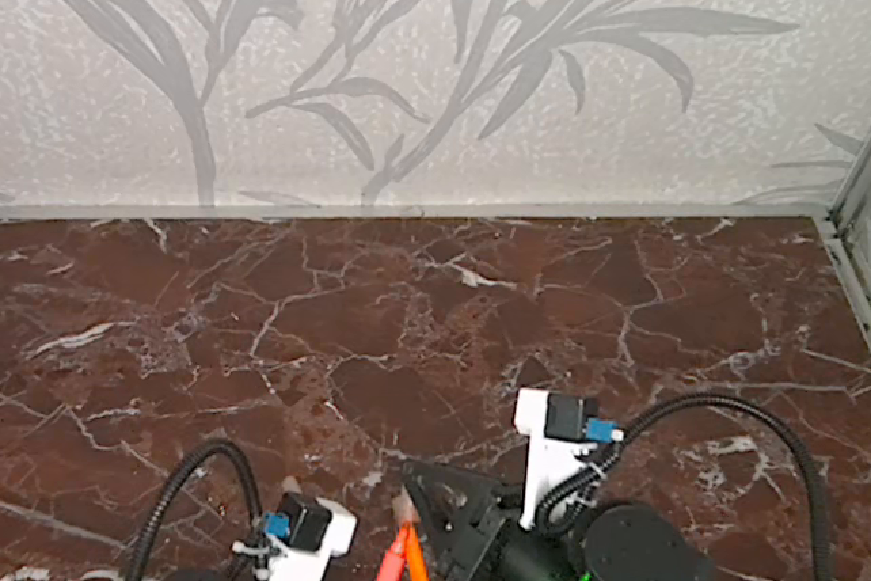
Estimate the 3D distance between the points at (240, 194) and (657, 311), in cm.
52.3
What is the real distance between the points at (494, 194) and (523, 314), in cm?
19.7
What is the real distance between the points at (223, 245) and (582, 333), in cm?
43.7
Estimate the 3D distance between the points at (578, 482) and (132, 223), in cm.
75.7
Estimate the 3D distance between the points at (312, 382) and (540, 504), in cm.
47.3
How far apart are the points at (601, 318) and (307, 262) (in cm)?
34.8
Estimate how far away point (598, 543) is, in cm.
56.4
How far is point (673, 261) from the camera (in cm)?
119.6
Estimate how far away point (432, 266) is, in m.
1.191
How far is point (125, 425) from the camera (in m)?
1.049
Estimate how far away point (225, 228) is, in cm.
122.8
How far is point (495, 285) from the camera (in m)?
1.170
